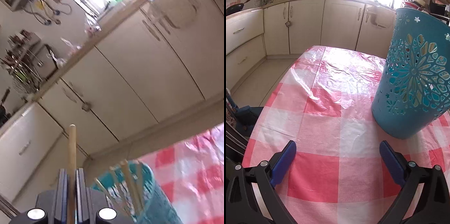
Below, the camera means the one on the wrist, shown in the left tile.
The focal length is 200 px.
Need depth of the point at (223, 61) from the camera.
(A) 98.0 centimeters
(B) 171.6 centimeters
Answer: A
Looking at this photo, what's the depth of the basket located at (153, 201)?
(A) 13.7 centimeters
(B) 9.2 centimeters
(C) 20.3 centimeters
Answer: C
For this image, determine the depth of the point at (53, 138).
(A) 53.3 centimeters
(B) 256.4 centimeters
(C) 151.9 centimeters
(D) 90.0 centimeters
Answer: C
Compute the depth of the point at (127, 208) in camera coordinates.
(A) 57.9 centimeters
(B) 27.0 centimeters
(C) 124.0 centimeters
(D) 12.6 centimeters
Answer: B
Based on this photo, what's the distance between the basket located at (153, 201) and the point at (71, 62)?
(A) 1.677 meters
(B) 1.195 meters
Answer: B
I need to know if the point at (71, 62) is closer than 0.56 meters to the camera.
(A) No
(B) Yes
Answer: A
